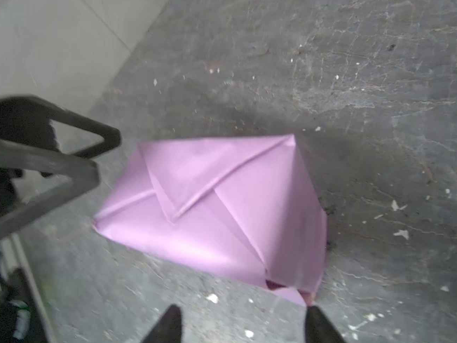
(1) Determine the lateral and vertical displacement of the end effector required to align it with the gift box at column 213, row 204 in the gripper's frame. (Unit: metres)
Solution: left 0.017, up 0.015
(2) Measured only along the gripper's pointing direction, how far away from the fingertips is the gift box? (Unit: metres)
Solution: 0.054
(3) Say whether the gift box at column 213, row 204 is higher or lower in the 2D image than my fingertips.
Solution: higher
